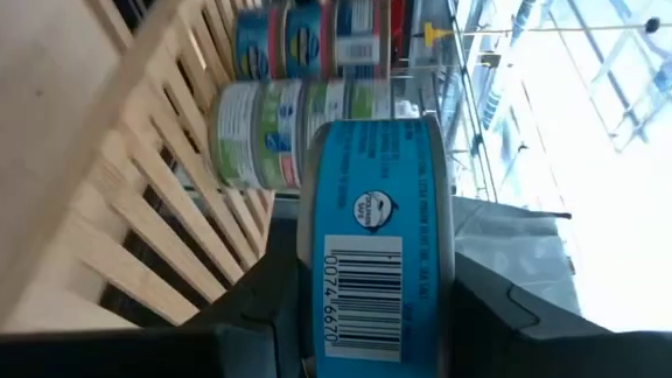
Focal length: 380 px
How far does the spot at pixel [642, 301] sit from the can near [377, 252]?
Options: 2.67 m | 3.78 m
3.78 m
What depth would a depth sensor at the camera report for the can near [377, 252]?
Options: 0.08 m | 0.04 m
0.08 m
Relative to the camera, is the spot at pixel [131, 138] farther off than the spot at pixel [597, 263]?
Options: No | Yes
No
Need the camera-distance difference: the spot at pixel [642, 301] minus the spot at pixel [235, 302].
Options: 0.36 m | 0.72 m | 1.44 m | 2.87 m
2.87 m
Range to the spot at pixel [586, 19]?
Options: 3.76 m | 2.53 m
3.76 m
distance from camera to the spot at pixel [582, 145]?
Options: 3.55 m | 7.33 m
3.55 m
